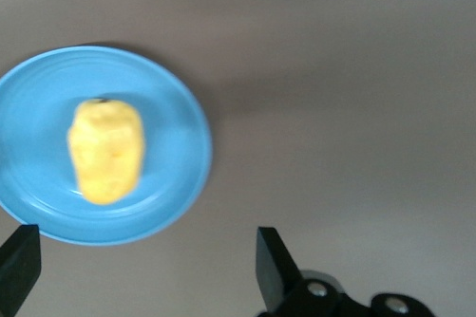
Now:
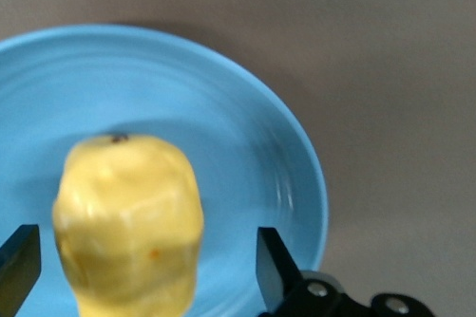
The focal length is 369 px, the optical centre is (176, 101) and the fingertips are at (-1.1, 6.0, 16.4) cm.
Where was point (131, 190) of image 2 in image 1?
[108, 124]
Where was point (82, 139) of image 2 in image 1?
[85, 99]
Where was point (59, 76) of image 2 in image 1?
[73, 66]
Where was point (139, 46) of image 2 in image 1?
[116, 55]
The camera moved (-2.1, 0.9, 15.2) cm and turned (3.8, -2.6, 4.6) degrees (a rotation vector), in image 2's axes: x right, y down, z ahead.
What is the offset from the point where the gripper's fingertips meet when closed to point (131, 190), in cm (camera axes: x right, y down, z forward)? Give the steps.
Same point in image 1: (108, 124)
Lens distortion: small
With the camera's turn undone = (108, 124) rotated by (-3.8, 2.6, -4.6) degrees = (128, 153)
Parallax in y = 153 - 190 = -37 px
Pixels from centre = 153 - 101 = 52 px
Depth = (focal length * move down - pixels from centre * move ahead) / parallax = (369 * 0.9 - 52 * 15.2) / (-37) = (332.1 - 790.4) / (-37) = -458.3 / (-37) = 12.4 cm
Right of the camera = (x - centre x) * depth / focal length = (131 - 176) * 12.4 / 369 = -1.5 cm
Down from the camera = (y - centre y) * depth / focal length = (190 - 101) * 12.4 / 369 = 3.0 cm
Offset = (right, down, depth) - fingertips = (-1.5, 3.0, 12.4) - (-1.1, 6.0, 16.4) = (-0.4, -3.0, -4.0) cm
Between the fingers? no
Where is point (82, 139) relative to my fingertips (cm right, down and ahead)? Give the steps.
Same point in image 1: (85, 99)
Lens distortion: small
With the camera's turn undone = (85, 99) rotated by (-3.8, 2.6, -4.6) degrees = (103, 130)
Parallax in x = 103 - 82 = 21 px
Pixels from centre = 103 - 176 = -73 px
Depth = (focal length * move right - pixels from centre * move ahead) / parallax = (369 * (-2.1) - (-73) * 15.2) / 21 = (-774.9 - (-1109.6)) / 21 = 334.7 / 21 = 15.9 cm
Right of the camera = (x - centre x) * depth / focal length = (82 - 176) * 15.9 / 369 = -4.1 cm
Down from the camera = (y - centre y) * depth / focal length = (139 - 101) * 15.9 / 369 = 1.6 cm
Offset = (right, down, depth) - fingertips = (-4.1, 1.6, 15.9) - (-1.1, 6.0, 16.4) = (-3.0, -4.4, -0.5) cm
Between the fingers? no
